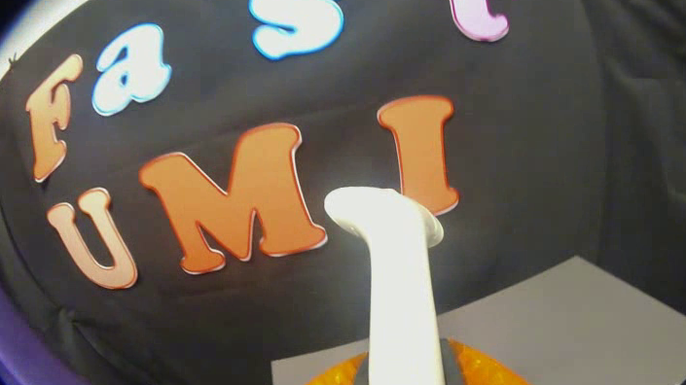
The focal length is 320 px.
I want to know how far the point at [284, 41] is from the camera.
58.6 cm
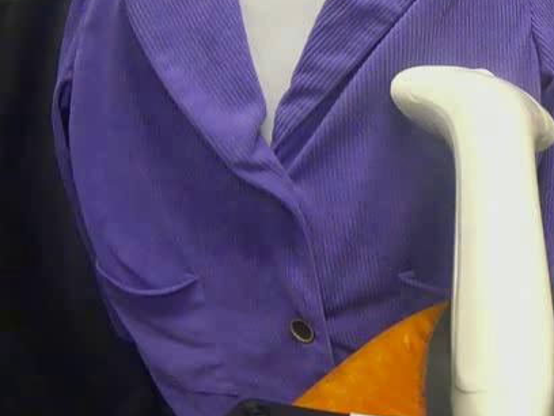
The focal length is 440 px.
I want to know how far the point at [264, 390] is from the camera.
40.7 cm
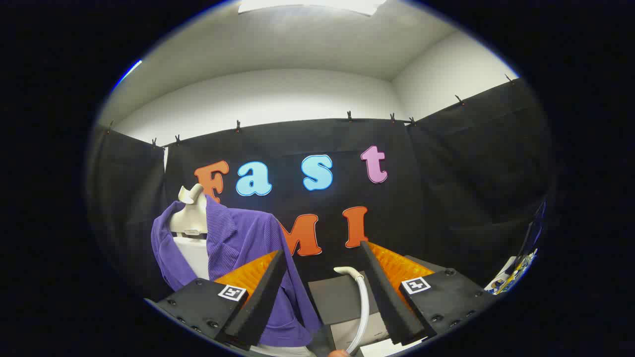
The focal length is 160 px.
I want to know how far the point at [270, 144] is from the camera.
101.0 cm
